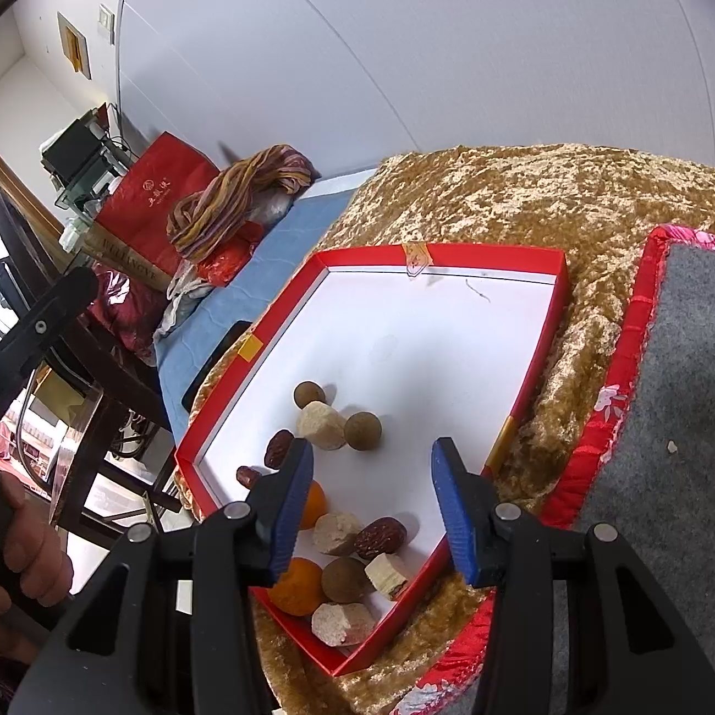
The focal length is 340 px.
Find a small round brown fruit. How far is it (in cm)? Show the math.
Pixel: (363, 430)
Edges: (363, 412), (363, 450)
Span in the image = 450 - 412 = 38 px
True span ~ 2.3 cm
Depth = focal length * true span / span in the image = 340 * 2.3 / 38 = 20.6 cm
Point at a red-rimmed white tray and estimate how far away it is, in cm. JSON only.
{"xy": [445, 351], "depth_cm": 21.5}
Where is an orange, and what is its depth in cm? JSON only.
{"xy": [296, 594], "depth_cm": 13.9}
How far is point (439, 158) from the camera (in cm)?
36.0
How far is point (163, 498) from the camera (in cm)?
85.3
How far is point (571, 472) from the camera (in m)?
0.125
